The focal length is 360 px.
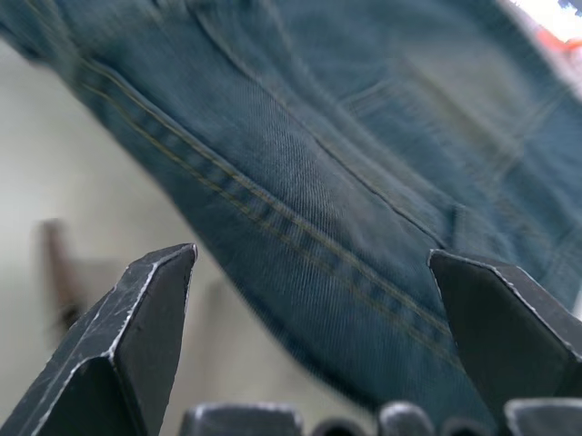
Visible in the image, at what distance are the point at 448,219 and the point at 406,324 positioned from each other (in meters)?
0.072

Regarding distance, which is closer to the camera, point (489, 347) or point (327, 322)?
point (489, 347)

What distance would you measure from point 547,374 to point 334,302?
0.226 feet

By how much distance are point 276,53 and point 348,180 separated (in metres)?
0.079

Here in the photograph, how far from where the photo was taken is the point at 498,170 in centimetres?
22.5

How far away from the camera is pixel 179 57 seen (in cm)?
15.2

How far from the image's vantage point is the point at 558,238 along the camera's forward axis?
0.216 m

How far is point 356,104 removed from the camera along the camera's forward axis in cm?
19.6

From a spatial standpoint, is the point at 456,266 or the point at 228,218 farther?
the point at 228,218

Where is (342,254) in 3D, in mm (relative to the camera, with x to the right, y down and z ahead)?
(18, 13, 126)

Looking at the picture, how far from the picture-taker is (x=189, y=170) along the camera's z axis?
0.428 feet

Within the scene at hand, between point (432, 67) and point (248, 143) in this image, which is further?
point (432, 67)

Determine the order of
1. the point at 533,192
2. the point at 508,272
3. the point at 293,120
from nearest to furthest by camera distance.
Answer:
the point at 508,272
the point at 293,120
the point at 533,192

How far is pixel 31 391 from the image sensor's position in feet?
0.175

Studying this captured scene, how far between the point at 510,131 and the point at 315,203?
201 mm

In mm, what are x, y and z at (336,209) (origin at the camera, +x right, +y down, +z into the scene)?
(17, -3, 138)

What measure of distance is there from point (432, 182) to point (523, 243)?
66 mm

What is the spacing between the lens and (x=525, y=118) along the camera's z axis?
272 millimetres

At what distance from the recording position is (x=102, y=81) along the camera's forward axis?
0.462 ft

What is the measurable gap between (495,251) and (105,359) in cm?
18.3

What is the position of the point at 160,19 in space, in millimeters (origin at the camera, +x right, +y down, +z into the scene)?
(-59, -88, 158)

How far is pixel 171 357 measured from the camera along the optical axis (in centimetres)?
7.9

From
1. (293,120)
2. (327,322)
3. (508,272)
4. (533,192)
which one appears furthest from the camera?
(533,192)
